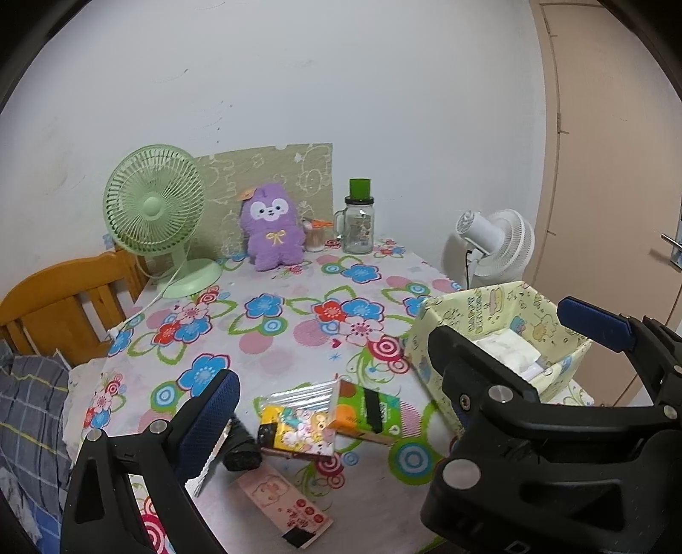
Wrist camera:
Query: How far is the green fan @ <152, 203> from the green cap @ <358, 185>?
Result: 444 mm
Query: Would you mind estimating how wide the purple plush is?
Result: 123 mm
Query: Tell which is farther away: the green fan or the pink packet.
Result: the green fan
